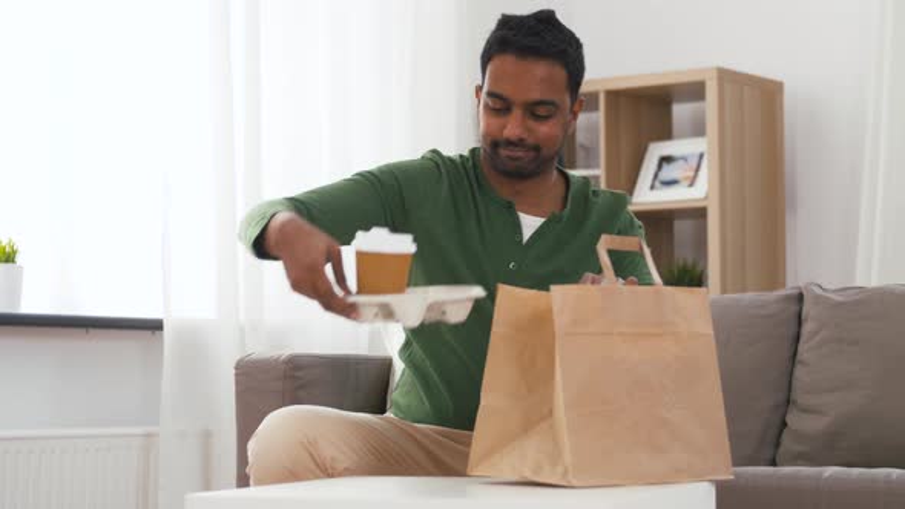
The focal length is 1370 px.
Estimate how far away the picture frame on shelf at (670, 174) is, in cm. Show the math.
Opposite edges: (637, 174), (708, 174)
Actual size ≈ 21.9 cm
Apparent size = 708 - 637 = 71 px
Depth = focal length * actual size / apparent size = 1370 * 21.9 / 71 = 422.6 cm
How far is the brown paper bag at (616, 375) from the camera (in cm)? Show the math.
Opposite edges: (469, 450), (731, 450)
Actual size ≈ 31.2 cm
Apparent size = 731 - 469 = 262 px
Depth = focal length * actual size / apparent size = 1370 * 31.2 / 262 = 163.1 cm
